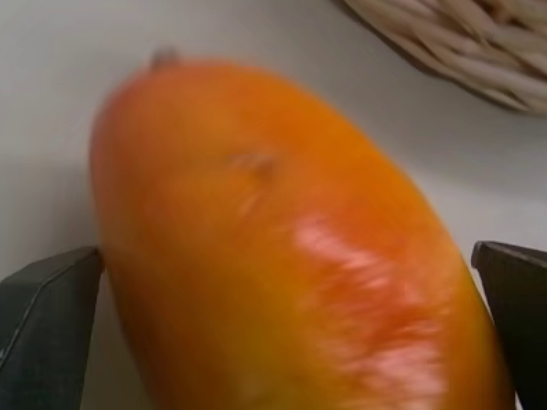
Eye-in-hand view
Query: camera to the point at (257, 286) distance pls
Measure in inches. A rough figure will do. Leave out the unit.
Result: 3
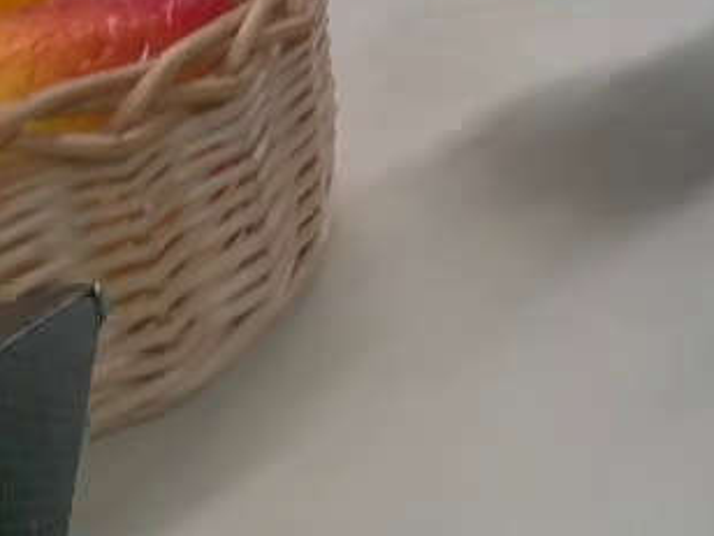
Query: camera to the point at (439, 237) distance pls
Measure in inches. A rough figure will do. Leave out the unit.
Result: 12
